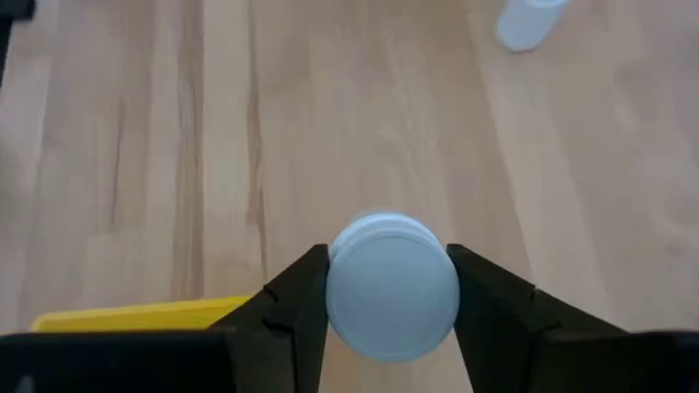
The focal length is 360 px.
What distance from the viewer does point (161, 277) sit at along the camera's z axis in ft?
0.856

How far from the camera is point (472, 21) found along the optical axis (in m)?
0.303

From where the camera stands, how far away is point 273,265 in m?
0.260

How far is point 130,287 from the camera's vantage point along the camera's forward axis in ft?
0.853

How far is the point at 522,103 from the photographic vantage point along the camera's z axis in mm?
281

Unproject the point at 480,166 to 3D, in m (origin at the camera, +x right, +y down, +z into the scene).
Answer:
(0.099, -0.024, 0.270)

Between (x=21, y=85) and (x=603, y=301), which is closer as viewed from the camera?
(x=603, y=301)

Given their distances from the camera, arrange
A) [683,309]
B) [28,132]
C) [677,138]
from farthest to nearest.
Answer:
[28,132]
[677,138]
[683,309]

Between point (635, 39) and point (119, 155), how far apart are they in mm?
436

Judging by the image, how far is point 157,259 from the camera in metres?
0.265

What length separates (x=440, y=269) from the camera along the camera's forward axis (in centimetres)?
9.5

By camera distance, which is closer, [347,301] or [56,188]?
[347,301]

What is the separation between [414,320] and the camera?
0.314ft

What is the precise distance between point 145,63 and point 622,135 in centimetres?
39.8

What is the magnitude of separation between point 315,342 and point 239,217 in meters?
0.203

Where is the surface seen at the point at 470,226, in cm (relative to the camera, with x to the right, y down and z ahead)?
(8.7, 2.1, 25.9)

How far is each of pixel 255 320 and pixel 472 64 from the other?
29.1cm

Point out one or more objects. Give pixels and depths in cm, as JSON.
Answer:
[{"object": "cap", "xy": [392, 286], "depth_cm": 9.6}]
